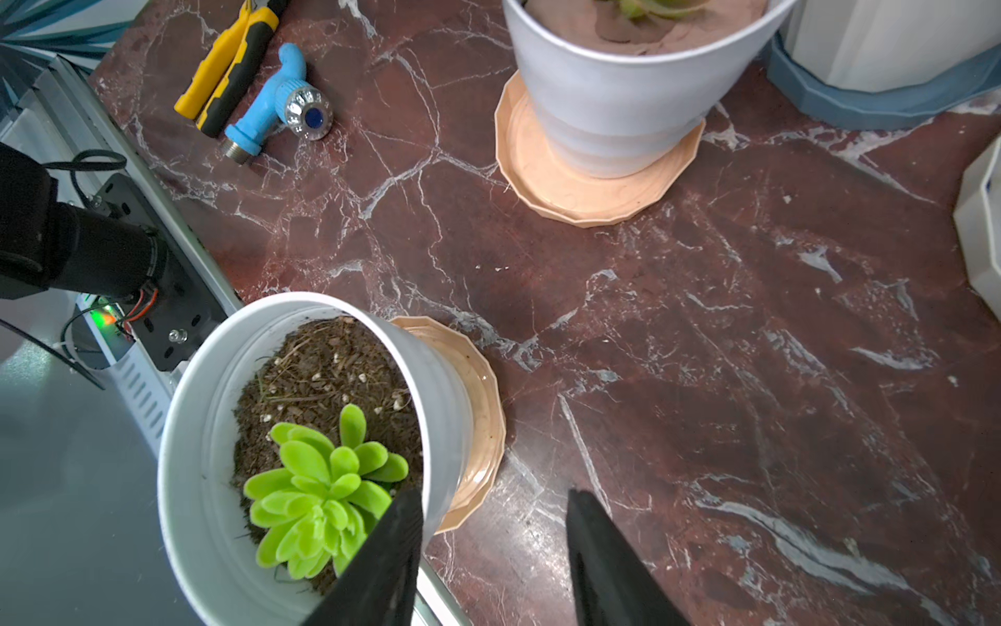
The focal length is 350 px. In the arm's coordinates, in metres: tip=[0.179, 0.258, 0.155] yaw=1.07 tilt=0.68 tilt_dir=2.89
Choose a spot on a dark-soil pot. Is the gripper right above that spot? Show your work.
Dark-soil pot: pixel (194, 460)
Where the gripper would land: (536, 433)
Error right in the image ≈ -0.149 m
Error up in the image ≈ -0.003 m
Image right, in the arm's axes = (cos(yaw), sin(yaw)) = (cos(1.07), sin(1.07)) = (0.480, 0.877)
Image up, in the arm's axes = (-sin(yaw), cos(yaw)) = (-0.877, 0.480)
Move = error right × image right + error up × image up = -0.149 × (0.480, 0.877) + (-0.003) × (-0.877, 0.480) = (-0.069, -0.132) m
Goal = tip + move = (0.179, 0.258) + (-0.069, -0.132) = (0.110, 0.126) m
Length of the move = √((-0.069)² + (-0.132)²) = 0.149 m
Lined up (within 0.02 m)? 0.149 ≥ 0.02, so no
